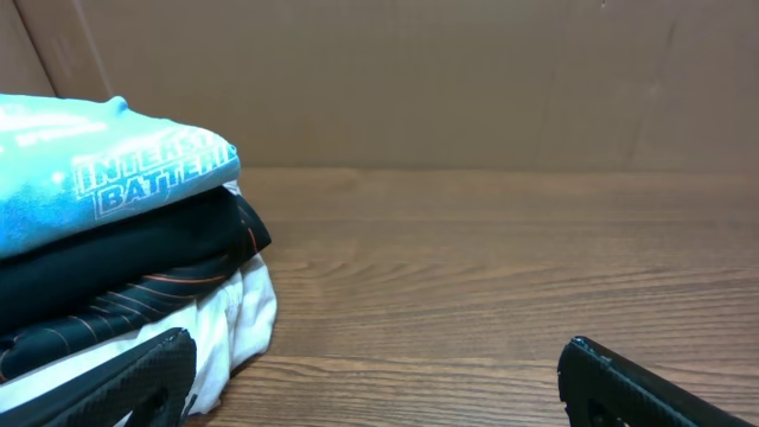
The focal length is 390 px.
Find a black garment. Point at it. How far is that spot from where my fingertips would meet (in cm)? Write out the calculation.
Where the fingertips would meet: at (376, 351), depth ≈ 9.5 cm
Black garment: at (172, 236), depth ≈ 25.8 cm
Forward = object depth - fingertip depth = 25.8 - 9.5 = 16.3 cm
Right of the fingertips ≈ -13.9 cm
Down from the fingertips ≈ -1.9 cm
Total distance = √(forward² + right² + down²) = √(16.3² + (-13.9)² + (-1.9)²) = 21.5 cm
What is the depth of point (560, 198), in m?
0.530
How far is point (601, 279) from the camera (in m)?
0.380
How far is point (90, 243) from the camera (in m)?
0.224
